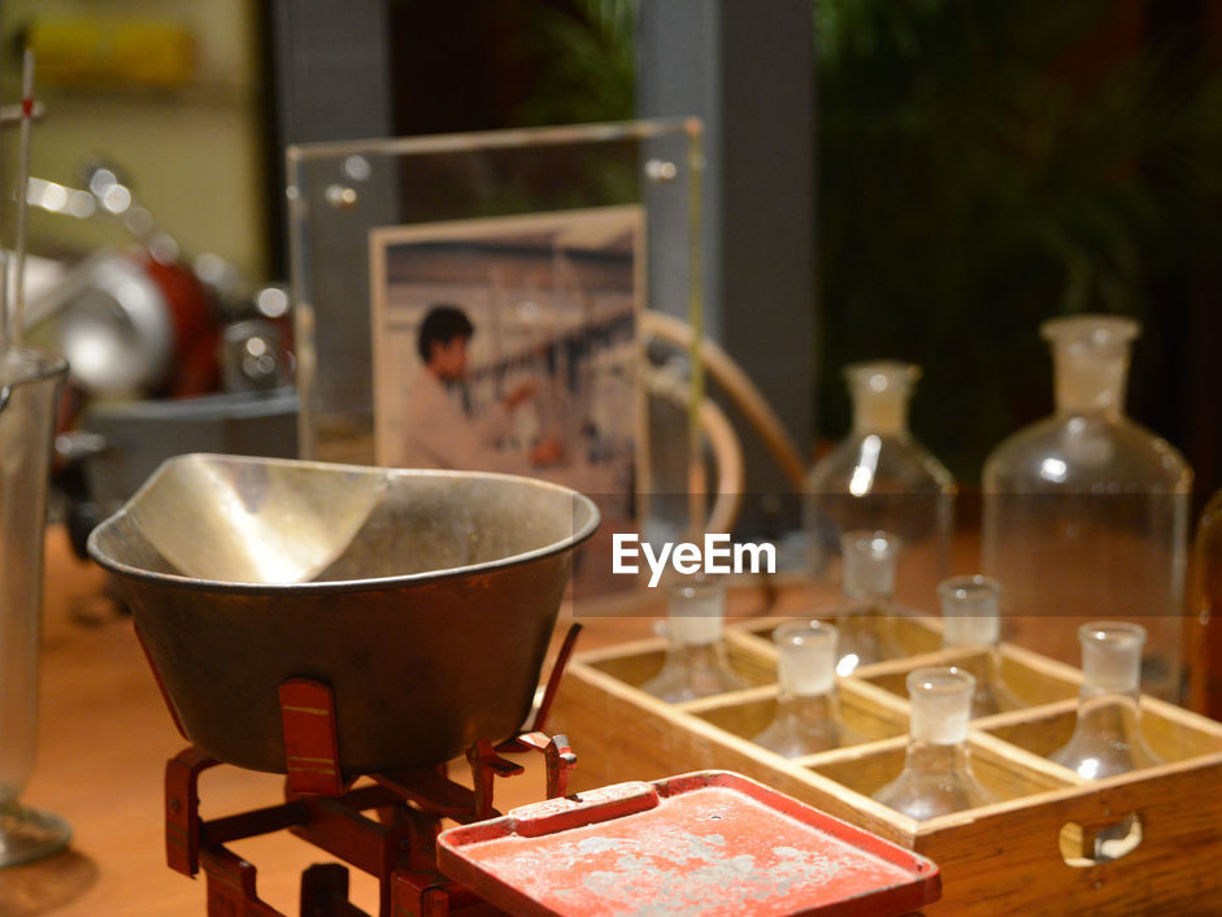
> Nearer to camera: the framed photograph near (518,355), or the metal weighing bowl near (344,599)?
Closer: the metal weighing bowl
